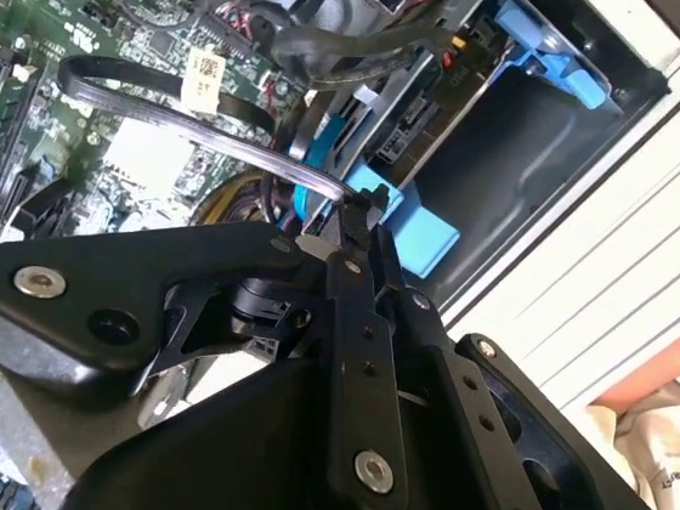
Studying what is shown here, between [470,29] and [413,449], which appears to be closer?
[413,449]

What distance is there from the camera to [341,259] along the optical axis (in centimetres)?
11.7

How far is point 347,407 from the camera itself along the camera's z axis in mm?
72

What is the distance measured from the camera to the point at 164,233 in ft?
0.306

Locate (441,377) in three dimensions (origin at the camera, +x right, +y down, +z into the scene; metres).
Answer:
(0.019, 0.023, 0.090)

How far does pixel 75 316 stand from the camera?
0.067 m

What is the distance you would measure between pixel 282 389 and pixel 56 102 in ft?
0.983

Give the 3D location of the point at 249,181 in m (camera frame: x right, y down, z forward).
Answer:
(-0.050, -0.040, 0.265)

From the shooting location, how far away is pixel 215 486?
0.060m

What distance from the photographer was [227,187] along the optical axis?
0.263m

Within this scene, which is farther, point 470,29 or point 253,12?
point 253,12

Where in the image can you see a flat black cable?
(186,123)

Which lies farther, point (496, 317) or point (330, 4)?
point (496, 317)

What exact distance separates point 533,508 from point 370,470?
2.5 centimetres

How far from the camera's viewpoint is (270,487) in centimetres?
6.3

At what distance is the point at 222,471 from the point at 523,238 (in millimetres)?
154

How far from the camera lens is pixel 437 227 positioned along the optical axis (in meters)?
0.195

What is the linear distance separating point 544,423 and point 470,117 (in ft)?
0.777
